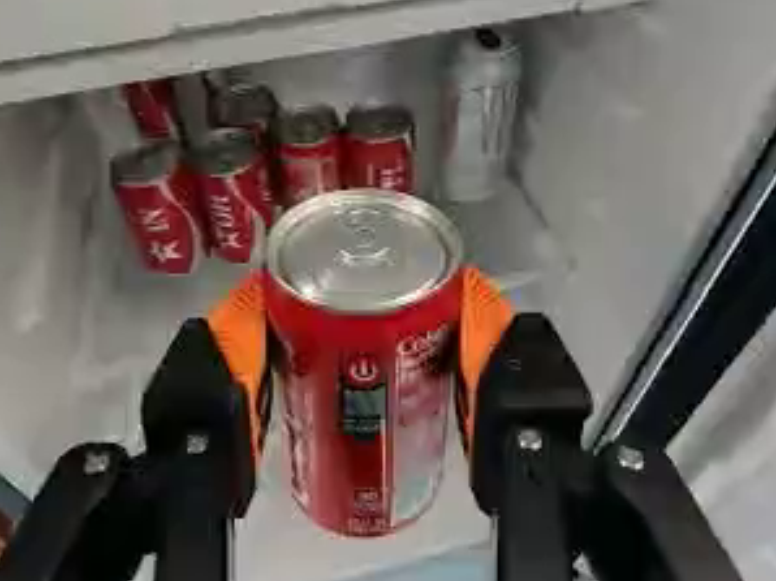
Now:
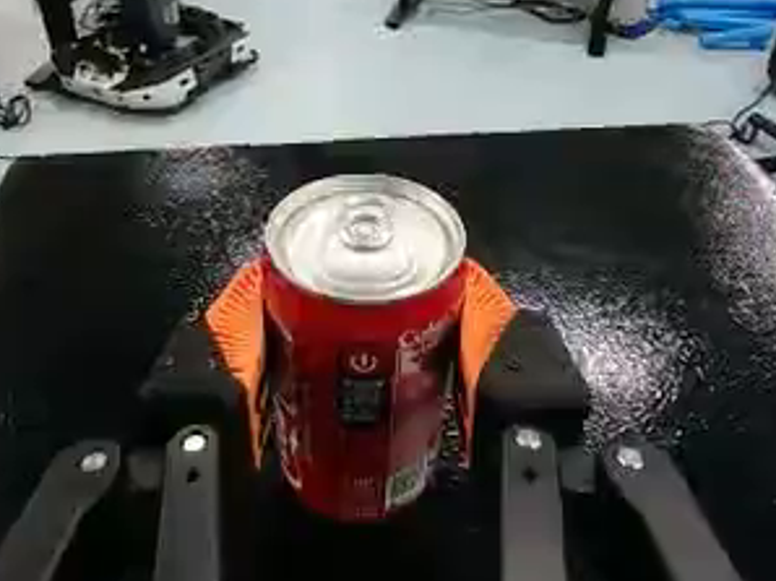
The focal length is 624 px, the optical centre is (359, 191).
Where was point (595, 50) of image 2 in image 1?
out of view
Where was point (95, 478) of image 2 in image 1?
on the gripper
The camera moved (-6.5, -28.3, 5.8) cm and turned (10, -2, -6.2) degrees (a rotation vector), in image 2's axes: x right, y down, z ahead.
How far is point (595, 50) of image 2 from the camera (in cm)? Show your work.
Same point in image 1: out of view, so can't triangulate
Estimated depth: about 259.1 cm
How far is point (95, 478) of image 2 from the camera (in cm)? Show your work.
Same point in image 1: it moves with the camera, so can't triangulate
Estimated depth: about 12.0 cm
